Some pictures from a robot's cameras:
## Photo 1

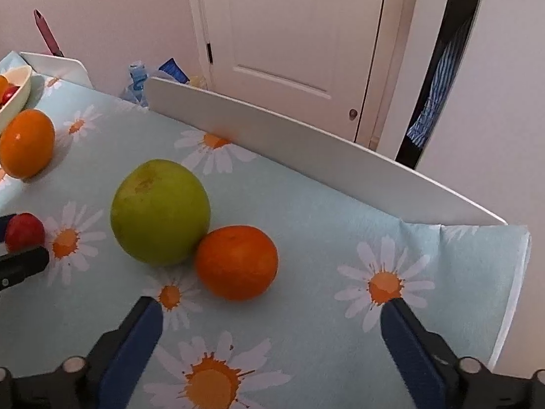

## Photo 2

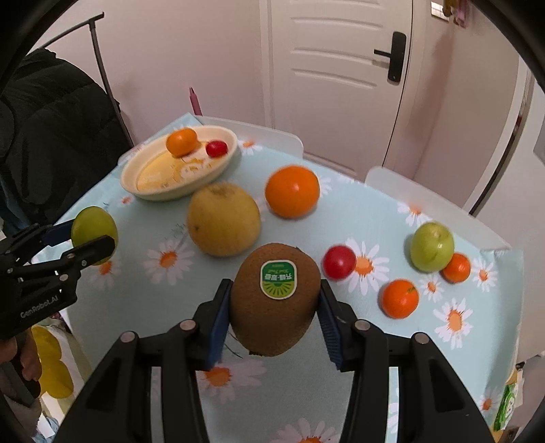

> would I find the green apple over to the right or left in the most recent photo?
Right.
